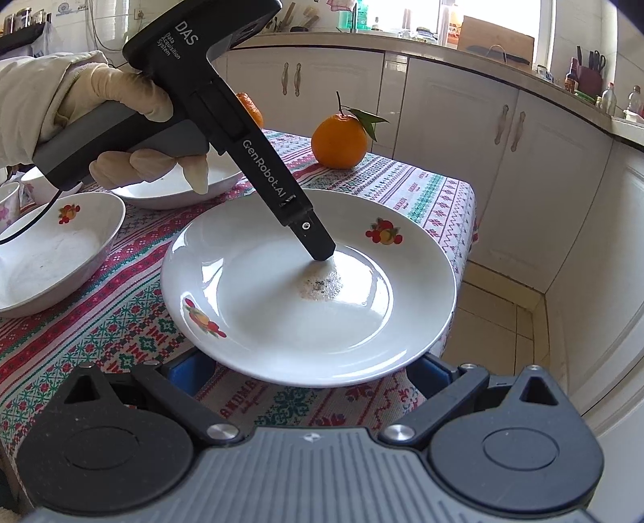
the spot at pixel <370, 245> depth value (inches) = 8.1
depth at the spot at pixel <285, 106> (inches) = 43.2
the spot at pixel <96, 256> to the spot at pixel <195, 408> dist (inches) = 6.6
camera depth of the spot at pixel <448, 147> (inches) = 34.4
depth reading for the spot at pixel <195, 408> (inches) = 2.5
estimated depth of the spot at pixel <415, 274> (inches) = 6.8
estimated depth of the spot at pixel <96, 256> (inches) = 6.7
